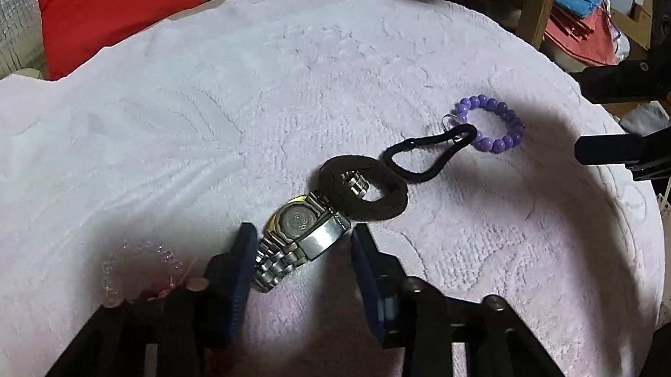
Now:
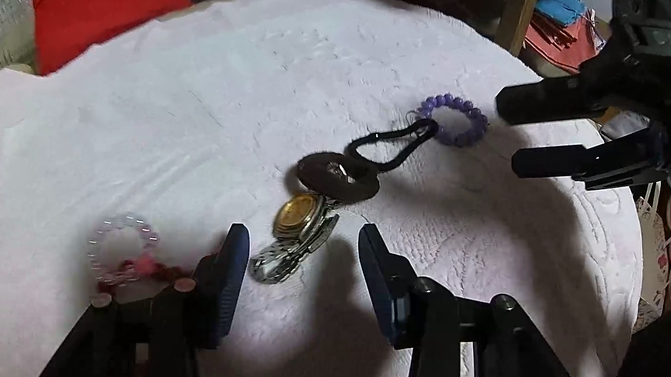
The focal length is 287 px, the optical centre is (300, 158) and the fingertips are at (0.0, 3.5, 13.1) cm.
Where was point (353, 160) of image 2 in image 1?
[385, 169]
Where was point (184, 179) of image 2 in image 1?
[205, 194]
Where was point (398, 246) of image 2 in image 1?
[440, 266]
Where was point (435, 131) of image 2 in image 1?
[473, 137]
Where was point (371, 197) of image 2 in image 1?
[404, 211]
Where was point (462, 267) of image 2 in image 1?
[504, 286]
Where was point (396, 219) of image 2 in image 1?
[436, 237]
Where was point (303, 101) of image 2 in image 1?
[332, 105]
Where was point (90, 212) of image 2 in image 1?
[104, 229]
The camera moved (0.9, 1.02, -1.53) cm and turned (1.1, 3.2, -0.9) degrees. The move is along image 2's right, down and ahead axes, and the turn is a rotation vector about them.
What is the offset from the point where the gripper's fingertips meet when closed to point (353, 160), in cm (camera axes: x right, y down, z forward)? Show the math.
Match in image 1: (385, 169)
Lens distortion: too large to triangulate
Estimated depth ≈ 16.3 cm
Right of the camera = (x − centre x) × depth / focal length = (353 − 300) × 16.3 / 287 = 3.0 cm
Down from the camera = (y − centre y) × depth / focal length = (160 − 158) × 16.3 / 287 = 0.1 cm
Offset = (right, down, depth) − fingertips = (3.0, 0.1, 16.3) − (0.0, 3.5, 13.1) = (3.0, -3.4, 3.2) cm
Between the fingers? no
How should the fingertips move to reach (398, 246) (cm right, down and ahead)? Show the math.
Match in image 1: (440, 266)
Lens distortion: too large to triangulate
Estimated depth ≈ 13.6 cm
Right of the camera ≈ 5.0 cm
Down from the camera ≈ 4.5 cm
Offset = (right, down, depth) − fingertips = (5.0, 4.5, 13.6) − (0.0, 3.5, 13.1) = (5.0, 1.0, 0.5) cm
Between the fingers? no
